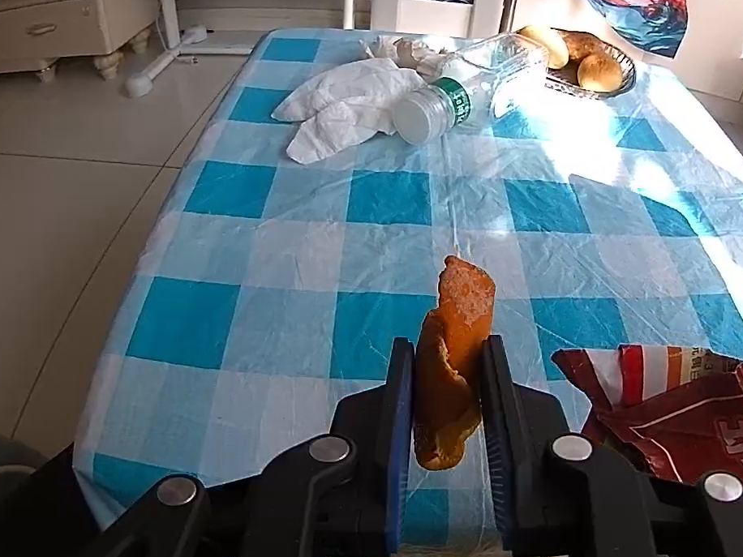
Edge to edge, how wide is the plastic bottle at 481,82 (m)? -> Around 0.059 meters.
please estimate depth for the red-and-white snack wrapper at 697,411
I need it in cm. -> Around 13.6 centimeters.
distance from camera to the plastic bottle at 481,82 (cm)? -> Around 37.7 centimeters.
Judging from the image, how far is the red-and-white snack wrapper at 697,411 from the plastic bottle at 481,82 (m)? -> Around 0.299 meters.
